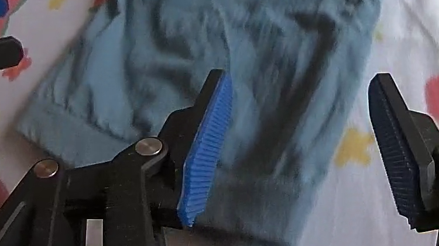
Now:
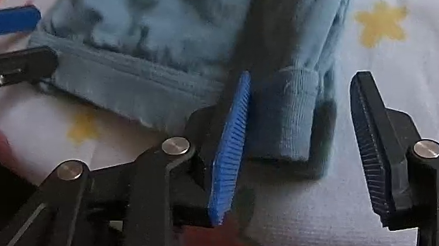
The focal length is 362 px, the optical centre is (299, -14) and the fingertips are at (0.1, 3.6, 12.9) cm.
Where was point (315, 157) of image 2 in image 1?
out of view
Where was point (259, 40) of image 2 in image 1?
[248, 146]
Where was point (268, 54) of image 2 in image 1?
[255, 158]
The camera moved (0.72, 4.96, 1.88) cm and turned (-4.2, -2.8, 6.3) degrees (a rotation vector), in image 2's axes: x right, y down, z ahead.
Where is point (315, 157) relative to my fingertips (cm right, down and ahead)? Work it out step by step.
Same point in image 1: out of view, so can't triangulate
Depth by eye: about 11.8 cm
Right of the camera: about 0.6 cm
Down from the camera: about 6.1 cm
From the fingertips = (right, down, depth) - fingertips = (0.6, 6.1, 11.8) - (0.1, 3.6, 12.9) = (0.5, 2.5, -1.1) cm
Between the fingers? no
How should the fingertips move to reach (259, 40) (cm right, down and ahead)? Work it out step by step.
Same point in image 1: (248, 146)
Lens distortion: too large to triangulate
Depth by eye: about 15.4 cm
Right of the camera = (x - centre x) * depth / focal length = (259 - 299) * 15.4 / 362 = -1.7 cm
Down from the camera = (y - centre y) * depth / focal length = (40 - (-14)) * 15.4 / 362 = 2.3 cm
From the fingertips = (right, down, depth) - fingertips = (-1.7, 2.3, 15.4) - (0.1, 3.6, 12.9) = (-1.8, -1.3, 2.5) cm
Between the fingers? no
